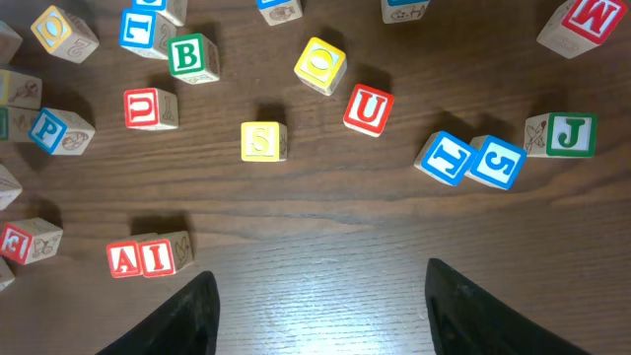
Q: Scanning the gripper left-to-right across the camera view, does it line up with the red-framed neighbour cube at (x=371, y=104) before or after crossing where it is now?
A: after
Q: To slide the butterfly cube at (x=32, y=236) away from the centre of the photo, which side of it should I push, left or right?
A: right
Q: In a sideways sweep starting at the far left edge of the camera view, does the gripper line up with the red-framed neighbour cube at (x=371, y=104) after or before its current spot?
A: after
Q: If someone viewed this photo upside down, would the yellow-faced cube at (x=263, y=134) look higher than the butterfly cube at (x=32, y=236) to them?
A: no
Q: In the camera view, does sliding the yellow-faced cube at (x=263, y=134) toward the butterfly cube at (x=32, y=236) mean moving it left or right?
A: left
